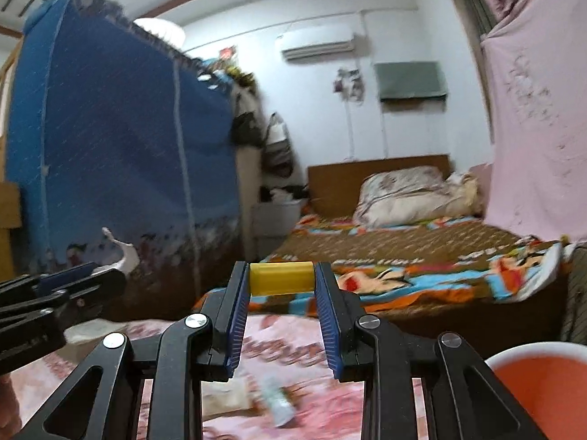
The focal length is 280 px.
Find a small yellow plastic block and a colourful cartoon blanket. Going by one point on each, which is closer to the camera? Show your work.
Small yellow plastic block: pixel (281, 277), depth ≈ 11.6 cm
Colourful cartoon blanket: pixel (414, 266), depth ≈ 94.9 cm
Depths: 11.6 < 94.9
Closer: small yellow plastic block
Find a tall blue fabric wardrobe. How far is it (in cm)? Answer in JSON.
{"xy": [119, 150], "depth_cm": 95.2}
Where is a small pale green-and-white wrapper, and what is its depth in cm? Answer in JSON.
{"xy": [279, 400], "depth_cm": 21.4}
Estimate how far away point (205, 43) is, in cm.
301.2
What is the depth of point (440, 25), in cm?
185.7
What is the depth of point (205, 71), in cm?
171.3
